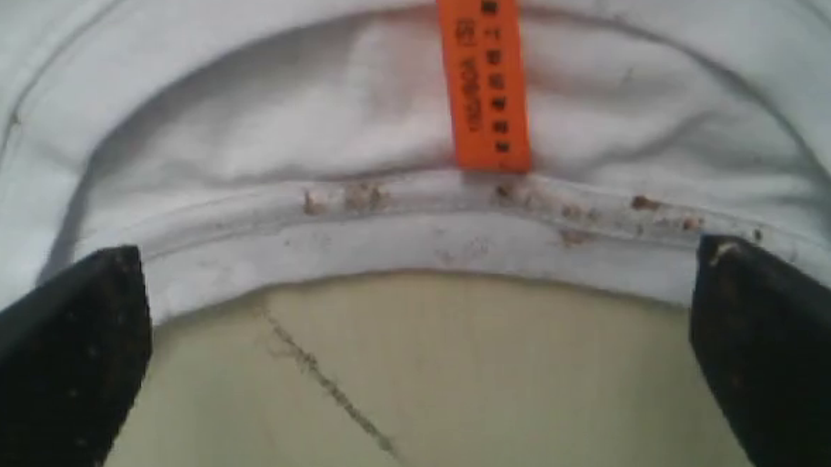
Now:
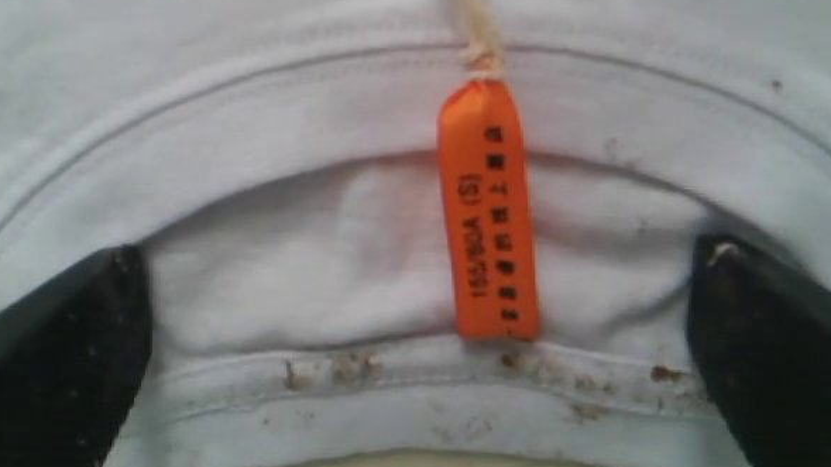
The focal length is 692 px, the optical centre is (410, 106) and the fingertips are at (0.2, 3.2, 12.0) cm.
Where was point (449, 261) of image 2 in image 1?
[447, 99]
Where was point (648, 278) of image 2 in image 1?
[633, 120]
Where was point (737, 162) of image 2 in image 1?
[719, 16]
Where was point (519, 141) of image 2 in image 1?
out of view
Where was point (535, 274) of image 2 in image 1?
[526, 114]
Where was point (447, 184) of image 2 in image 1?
[445, 28]
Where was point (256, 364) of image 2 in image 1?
[276, 193]
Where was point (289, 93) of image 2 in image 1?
out of view
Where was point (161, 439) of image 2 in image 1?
[196, 256]
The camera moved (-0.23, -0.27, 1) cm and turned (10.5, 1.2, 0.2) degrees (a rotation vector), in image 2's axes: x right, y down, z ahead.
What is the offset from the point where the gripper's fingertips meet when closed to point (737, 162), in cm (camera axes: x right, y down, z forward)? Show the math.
Match in image 1: (719, 16)
Lens distortion: small
Without the rotation = (719, 16) rotated by (-10.5, -1.2, -0.2) degrees = (700, 143)
Parallax in x = 700 − 737 = -37 px
Pixels from centre = 700 − 410 = 290 px
Depth = (focal length × move right − pixels from centre × move ahead) ÷ parallax = (692 × (-0.23) − 290 × 1) ÷ (-37) = (-159.16 − 290) ÷ (-37) = -449.16 ÷ (-37) = 12.1 cm
Right of the camera = (x − centre x) × depth ÷ focal length = (737 − 410) × 12.1 ÷ 692 = 5.7 cm
Down from the camera = (y − centre y) × depth ÷ focal length = (162 − 106) × 12.1 ÷ 692 = 1.0 cm
Offset = (right, down, depth) − fingertips = (5.7, 1.0, 12.1) − (0.2, 3.2, 12.0) = (5.5, -2.2, 0.1) cm
Is that point where the fingertips would close? no
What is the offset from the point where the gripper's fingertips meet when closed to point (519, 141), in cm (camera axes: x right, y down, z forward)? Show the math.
Match in image 1: out of view, so can't triangulate
Estimated depth ≈ 10.2 cm
Right of the camera = (x − centre x) × depth ÷ focal length = (519 − 410) × 10.2 ÷ 692 = 1.6 cm
Down from the camera = (y − centre y) × depth ÷ focal length = (141 − 106) × 10.2 ÷ 692 = 0.5 cm
Offset = (right, down, depth) − fingertips = (1.6, 0.5, 10.2) − (0.2, 3.2, 12.0) = (1.4, -2.7, -1.8) cm
Is that point where the fingertips would close? no
